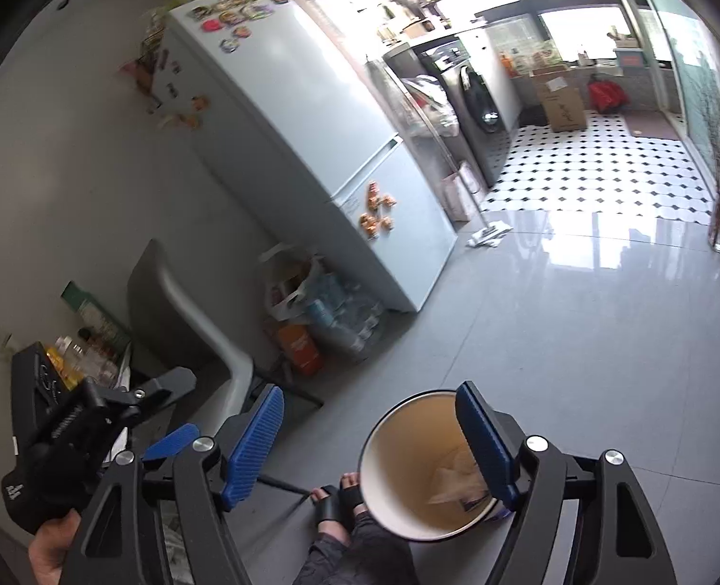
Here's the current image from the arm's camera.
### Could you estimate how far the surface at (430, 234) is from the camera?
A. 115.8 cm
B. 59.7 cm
A.

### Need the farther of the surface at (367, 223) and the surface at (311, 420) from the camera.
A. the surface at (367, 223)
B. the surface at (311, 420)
B.

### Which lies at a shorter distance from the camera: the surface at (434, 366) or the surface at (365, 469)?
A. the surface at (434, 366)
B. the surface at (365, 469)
B.

